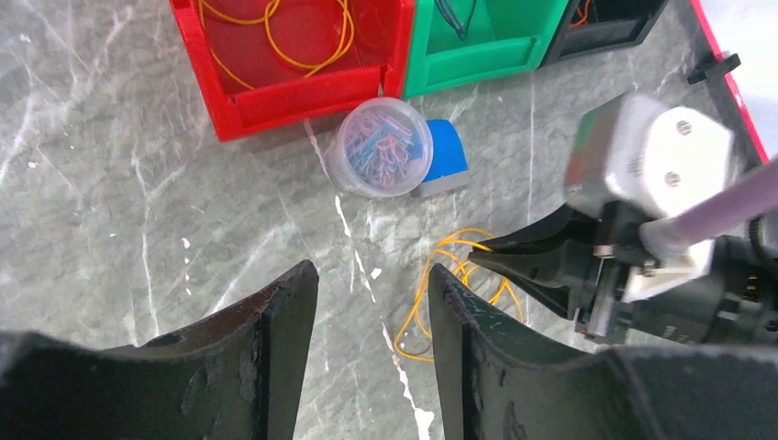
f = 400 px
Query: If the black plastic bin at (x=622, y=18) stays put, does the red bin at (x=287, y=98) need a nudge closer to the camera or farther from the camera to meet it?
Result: Farther.
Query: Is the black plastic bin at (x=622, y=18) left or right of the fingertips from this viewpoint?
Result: Right.
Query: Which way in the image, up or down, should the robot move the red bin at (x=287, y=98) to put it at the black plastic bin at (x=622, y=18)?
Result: Up.
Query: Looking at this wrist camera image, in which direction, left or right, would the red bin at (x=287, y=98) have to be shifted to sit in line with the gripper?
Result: Right.
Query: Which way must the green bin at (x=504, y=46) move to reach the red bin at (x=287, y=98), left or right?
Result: Left.
